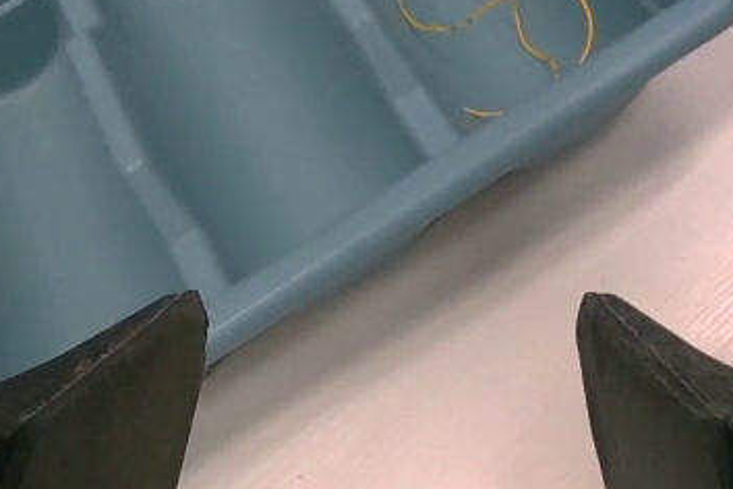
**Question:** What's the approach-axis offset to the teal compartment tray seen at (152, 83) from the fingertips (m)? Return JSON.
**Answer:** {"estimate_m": 0.250}

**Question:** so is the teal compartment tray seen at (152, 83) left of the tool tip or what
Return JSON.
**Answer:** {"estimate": true}

